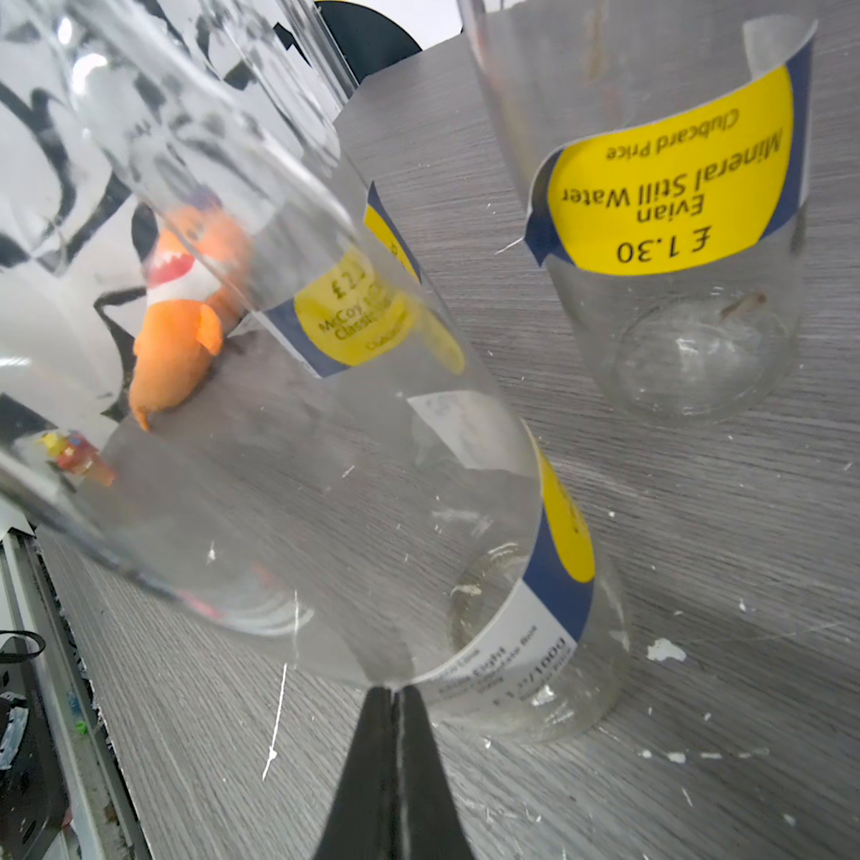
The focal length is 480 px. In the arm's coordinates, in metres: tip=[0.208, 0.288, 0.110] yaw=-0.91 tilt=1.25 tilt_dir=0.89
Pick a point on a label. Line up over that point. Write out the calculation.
Label: at (655, 198)
Spot straight below the gripper: (567, 777)
Error right in the picture: about 0.078 m
Error up in the picture: about 0.085 m
Picture right, in the arm's axes = (cos(yaw), sin(yaw)) = (cos(-0.91), sin(-0.91)) = (0.614, -0.790)
Picture up, in the arm's axes = (-sin(yaw), cos(yaw)) = (0.790, 0.614)
Move = error right * picture right + error up * picture up = 0.078 * (0.614, -0.790) + 0.085 * (0.790, 0.614) = (0.115, -0.009) m
New position = tip + move = (0.208, 0.288) + (0.115, -0.009) = (0.323, 0.279) m
Distance to move = sqrt(0.115^2 + (-0.009)^2) = 0.115 m
Lined up to begin with (within 0.02 m)? 0.115 >= 0.02, so no
